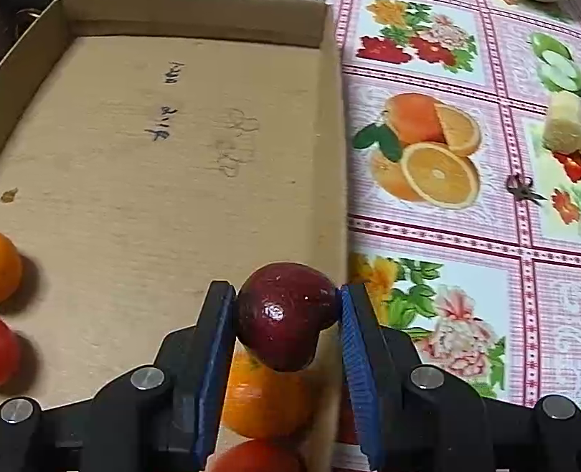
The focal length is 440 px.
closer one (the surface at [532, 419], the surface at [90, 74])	the surface at [532, 419]
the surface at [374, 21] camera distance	12.3 in
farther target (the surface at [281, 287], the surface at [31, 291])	the surface at [31, 291]
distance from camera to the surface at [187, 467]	2.8 in
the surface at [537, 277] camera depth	8.1 in
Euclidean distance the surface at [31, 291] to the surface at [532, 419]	8.0 in
